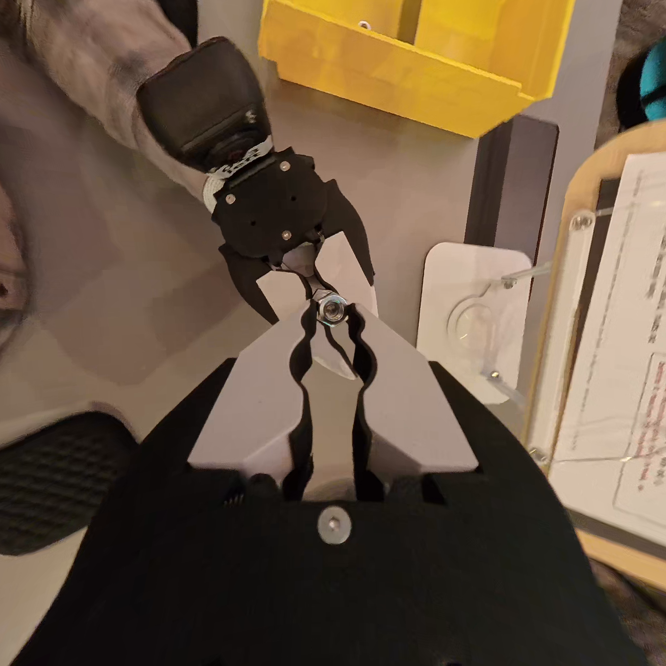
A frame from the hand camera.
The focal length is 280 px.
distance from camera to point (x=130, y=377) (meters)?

The camera is 0.338 meters from point (x=130, y=377).

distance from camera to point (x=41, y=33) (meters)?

The camera is 0.225 meters from point (x=41, y=33).

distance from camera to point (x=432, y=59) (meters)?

The camera is 0.260 meters from point (x=432, y=59).

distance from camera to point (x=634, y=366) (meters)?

The camera is 0.211 meters from point (x=634, y=366).

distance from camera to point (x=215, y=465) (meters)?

The camera is 0.063 meters from point (x=215, y=465).

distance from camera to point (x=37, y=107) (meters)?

The camera is 0.292 meters from point (x=37, y=107).

